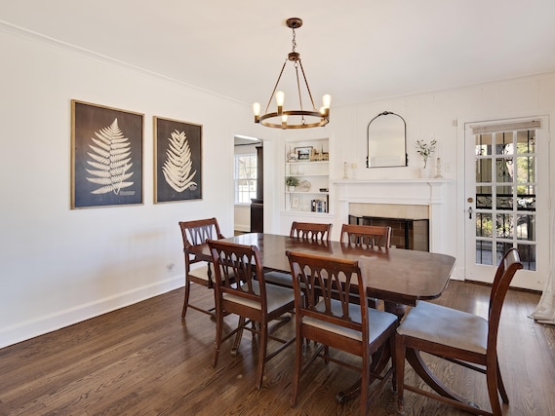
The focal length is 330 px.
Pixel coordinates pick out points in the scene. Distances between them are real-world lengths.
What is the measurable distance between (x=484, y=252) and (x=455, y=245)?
1.11 feet

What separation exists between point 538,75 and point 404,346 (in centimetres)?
379

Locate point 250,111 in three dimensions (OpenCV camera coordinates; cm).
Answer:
(-43, -151, 520)

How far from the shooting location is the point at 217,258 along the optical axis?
232 centimetres

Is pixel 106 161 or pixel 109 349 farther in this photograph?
pixel 106 161

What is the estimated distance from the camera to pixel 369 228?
299 centimetres

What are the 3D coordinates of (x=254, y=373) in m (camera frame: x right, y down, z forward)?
(-0.16, 1.15, 2.29)

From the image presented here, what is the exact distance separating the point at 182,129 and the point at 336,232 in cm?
278

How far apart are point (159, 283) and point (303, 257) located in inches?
108

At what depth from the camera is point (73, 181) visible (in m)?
3.12

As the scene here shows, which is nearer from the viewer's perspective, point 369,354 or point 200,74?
point 369,354

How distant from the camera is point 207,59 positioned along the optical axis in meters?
3.36

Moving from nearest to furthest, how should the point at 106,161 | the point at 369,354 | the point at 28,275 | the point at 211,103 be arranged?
the point at 369,354 → the point at 28,275 → the point at 106,161 → the point at 211,103

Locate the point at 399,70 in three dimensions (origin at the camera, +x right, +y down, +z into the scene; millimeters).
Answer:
(1351, -1523, 3666)

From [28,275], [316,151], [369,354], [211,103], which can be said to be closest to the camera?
[369,354]

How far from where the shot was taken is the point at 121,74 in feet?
11.5

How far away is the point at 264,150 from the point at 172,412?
4556mm

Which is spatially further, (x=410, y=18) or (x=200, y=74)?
(x=200, y=74)

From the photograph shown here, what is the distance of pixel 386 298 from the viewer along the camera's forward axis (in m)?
1.74

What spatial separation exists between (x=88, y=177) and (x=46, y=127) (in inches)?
21.6

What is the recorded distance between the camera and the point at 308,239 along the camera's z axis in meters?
3.23

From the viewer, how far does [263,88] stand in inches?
169

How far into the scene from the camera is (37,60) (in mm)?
2871
